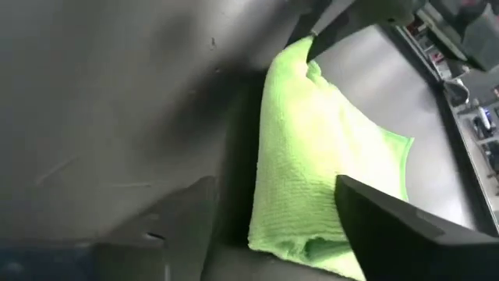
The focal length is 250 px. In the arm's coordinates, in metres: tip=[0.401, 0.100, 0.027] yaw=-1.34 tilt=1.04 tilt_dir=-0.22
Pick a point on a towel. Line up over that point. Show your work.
Towel: pixel (313, 172)
Spot straight below the gripper: (256, 192)
Gap right in the picture: about 0.015 m
Gap up in the picture: about 0.006 m
Picture right, in the arm's axes = (cos(yaw), sin(yaw)) = (cos(-1.34), sin(-1.34)) = (0.229, -0.973)
Picture up, in the arm's axes = (-sin(yaw), cos(yaw)) = (0.973, 0.229)
Move = gap right * picture right + gap up * picture up = 0.015 * (0.229, -0.973) + 0.006 * (0.973, 0.229) = (0.009, -0.013) m
Target = tip + move = (0.401, 0.100) + (0.009, -0.013) = (0.410, 0.087) m
Distance to move = sqrt(0.009^2 + (-0.013)^2) = 0.016 m
Lined up before moving (within 0.02 m)? 0.016 < 0.02, so yes
